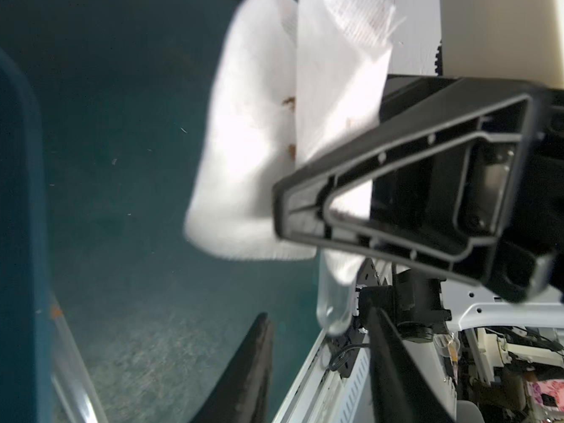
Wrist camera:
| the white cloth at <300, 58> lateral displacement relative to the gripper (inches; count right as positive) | -0.2 |
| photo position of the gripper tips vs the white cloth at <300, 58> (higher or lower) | lower |
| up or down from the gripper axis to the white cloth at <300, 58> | up |
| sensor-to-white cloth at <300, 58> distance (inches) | 2.8 |
